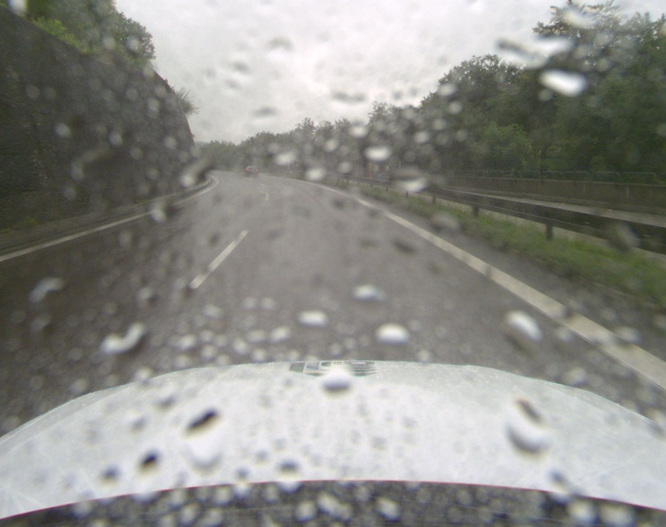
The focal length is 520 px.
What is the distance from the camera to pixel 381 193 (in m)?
23.2

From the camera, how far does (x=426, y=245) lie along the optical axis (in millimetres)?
10005

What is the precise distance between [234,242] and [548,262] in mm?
5890

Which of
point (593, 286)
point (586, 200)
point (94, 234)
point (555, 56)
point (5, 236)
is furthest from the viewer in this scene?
point (555, 56)

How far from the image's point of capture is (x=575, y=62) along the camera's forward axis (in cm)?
3936

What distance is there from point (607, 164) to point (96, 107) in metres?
28.1

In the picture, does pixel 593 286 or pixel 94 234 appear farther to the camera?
pixel 94 234

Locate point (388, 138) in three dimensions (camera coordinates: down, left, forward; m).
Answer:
(-16.57, -7.37, 67.30)

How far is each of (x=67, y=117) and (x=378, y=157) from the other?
56556 millimetres

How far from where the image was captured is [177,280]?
7.15 meters

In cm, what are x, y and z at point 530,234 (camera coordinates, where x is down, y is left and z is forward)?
(-58, -358, 958)

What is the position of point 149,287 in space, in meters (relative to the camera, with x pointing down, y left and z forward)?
(0.25, 2.37, 6.90)

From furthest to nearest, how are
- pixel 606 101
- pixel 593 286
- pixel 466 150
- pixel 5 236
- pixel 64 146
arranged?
pixel 466 150, pixel 606 101, pixel 64 146, pixel 5 236, pixel 593 286

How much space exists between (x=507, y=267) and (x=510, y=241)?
1.42 metres

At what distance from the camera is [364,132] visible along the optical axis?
71852mm

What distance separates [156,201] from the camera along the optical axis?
879 inches

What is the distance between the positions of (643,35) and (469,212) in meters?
32.4

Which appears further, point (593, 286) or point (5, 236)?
point (5, 236)

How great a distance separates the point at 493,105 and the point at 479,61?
12.8m

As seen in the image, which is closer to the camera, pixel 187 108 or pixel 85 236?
pixel 85 236

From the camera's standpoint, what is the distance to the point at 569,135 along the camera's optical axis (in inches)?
1221

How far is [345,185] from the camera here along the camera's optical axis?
110ft

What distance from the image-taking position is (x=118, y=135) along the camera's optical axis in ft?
70.1
